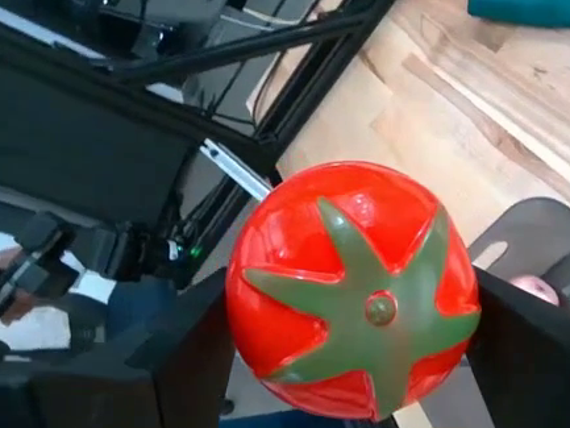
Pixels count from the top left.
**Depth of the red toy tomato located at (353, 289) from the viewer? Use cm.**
7.6 cm

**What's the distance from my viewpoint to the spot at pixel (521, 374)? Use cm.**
7.3 cm

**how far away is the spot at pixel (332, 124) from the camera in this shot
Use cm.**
54.1 cm

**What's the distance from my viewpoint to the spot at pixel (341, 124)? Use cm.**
52.6 cm

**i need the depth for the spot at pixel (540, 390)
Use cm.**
6.9 cm

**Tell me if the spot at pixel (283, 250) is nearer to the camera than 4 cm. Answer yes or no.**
no

